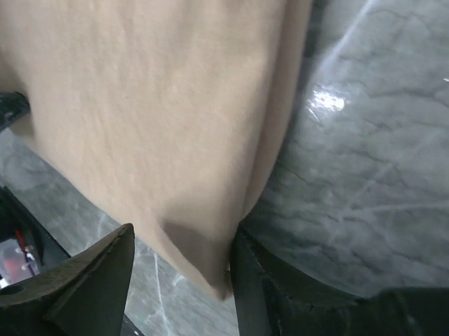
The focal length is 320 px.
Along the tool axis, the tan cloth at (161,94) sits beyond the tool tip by 3 centimetres.
